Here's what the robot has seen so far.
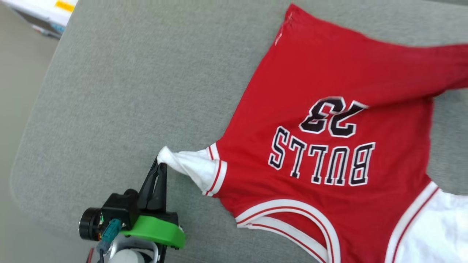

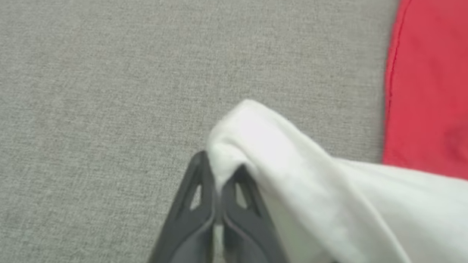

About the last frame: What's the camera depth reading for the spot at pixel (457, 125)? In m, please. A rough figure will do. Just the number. 0.20
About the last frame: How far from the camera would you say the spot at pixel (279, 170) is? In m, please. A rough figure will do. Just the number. 0.09
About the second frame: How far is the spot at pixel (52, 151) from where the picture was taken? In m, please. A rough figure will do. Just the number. 0.19
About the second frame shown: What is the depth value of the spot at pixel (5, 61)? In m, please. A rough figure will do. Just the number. 0.24
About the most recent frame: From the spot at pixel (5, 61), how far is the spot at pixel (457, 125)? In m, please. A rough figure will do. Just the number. 0.28
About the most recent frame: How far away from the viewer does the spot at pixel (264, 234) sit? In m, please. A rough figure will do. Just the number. 0.07
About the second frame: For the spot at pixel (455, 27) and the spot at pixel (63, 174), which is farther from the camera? spot at pixel (455, 27)
